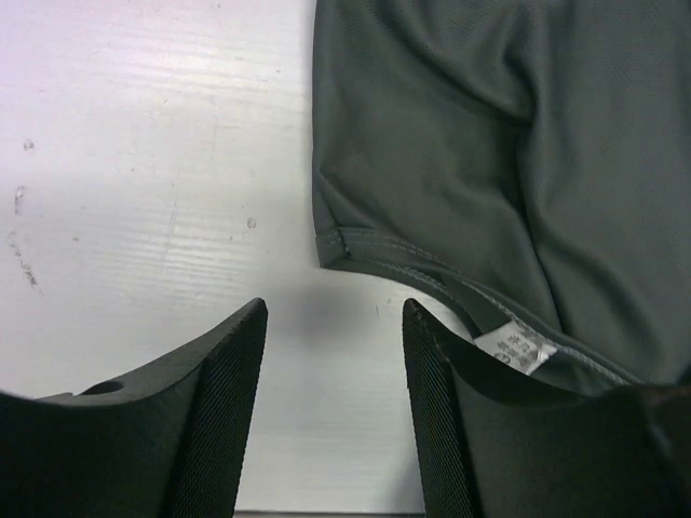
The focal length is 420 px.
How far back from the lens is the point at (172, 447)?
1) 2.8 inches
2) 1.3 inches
1
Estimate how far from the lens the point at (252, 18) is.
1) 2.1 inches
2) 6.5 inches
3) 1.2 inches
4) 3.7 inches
2
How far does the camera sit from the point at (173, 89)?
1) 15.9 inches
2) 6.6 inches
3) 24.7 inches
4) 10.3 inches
2
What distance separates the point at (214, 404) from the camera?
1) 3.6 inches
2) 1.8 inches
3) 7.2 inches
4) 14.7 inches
1
